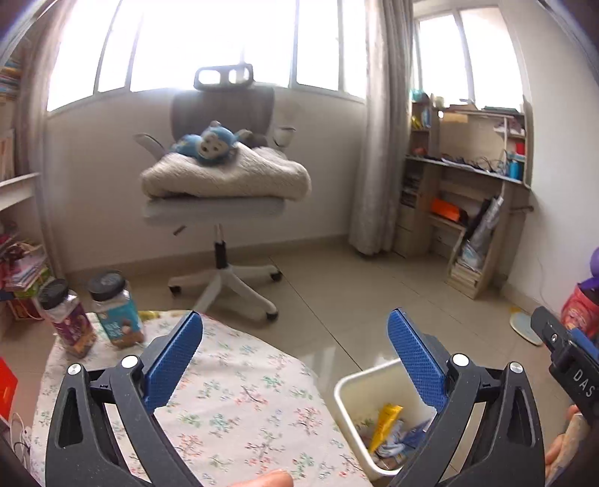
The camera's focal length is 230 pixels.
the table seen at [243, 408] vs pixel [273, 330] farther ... pixel [273, 330]
